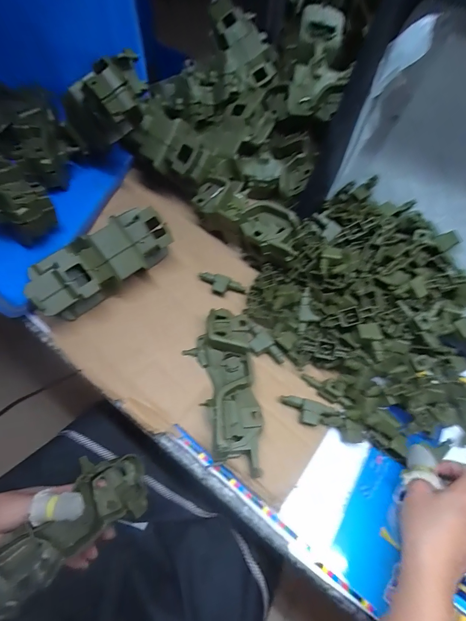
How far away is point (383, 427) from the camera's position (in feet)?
1.06

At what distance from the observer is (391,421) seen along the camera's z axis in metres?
0.32

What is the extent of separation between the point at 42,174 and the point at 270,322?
38.0cm

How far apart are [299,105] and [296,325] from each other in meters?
0.38

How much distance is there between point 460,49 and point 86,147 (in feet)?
1.58

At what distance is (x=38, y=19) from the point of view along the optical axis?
44.9 cm

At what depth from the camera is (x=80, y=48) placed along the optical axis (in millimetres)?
488

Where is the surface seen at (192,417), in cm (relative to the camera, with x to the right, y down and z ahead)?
(-4.4, 11.8, 33.7)

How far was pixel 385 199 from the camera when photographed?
42.0 cm

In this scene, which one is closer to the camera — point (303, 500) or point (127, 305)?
point (303, 500)

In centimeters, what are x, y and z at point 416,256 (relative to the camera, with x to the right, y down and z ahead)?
(23.5, -7.0, 39.4)

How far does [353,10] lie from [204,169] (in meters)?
0.62

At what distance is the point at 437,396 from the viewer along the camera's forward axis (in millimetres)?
353

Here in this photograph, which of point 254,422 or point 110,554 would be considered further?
point 110,554

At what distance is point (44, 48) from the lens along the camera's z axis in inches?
21.47

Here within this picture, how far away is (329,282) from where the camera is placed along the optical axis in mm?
390

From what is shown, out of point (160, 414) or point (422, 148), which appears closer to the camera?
point (160, 414)

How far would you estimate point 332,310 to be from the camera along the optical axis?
14.74 inches

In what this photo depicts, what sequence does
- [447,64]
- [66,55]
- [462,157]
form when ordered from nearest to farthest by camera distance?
[447,64] → [462,157] → [66,55]

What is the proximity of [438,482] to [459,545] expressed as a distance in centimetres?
5.2

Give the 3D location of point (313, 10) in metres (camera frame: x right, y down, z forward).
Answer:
(0.133, -0.499, 0.511)

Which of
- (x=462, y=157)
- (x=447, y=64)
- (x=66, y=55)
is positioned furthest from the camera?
(x=66, y=55)

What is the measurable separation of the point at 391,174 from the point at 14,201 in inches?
18.30
